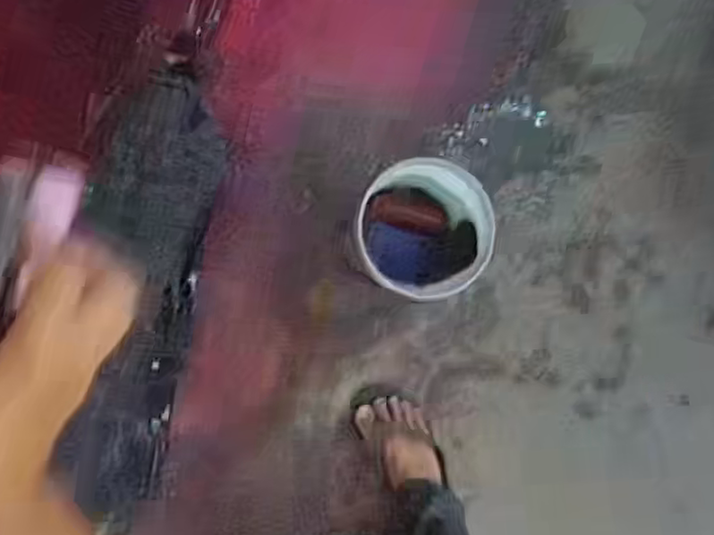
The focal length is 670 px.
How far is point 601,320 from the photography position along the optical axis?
1.139m

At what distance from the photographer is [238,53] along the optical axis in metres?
1.129

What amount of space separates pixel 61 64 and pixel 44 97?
38 mm

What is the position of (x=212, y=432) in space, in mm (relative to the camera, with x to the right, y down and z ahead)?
(-235, 268, 1093)

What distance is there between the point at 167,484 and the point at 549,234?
0.747m

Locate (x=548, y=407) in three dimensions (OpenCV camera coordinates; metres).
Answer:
(0.301, 0.220, 1.056)

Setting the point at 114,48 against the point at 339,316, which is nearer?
the point at 114,48

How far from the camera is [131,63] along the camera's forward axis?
724 millimetres

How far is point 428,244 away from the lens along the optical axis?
100.4 centimetres

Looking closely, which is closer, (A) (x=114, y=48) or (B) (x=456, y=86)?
(A) (x=114, y=48)

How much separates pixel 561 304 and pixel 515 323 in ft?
0.432

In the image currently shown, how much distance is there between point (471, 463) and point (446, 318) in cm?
23.9

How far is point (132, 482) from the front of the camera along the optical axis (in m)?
0.953

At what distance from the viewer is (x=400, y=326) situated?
1.040 metres

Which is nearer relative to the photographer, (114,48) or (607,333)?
(114,48)

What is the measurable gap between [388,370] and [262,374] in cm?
21.2

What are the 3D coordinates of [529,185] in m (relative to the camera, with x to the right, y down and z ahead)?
(0.285, -0.135, 1.112)

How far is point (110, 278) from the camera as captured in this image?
35.2 cm

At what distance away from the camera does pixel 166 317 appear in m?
0.946

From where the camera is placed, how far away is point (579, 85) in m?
1.081

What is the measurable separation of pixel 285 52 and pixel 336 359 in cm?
52.0
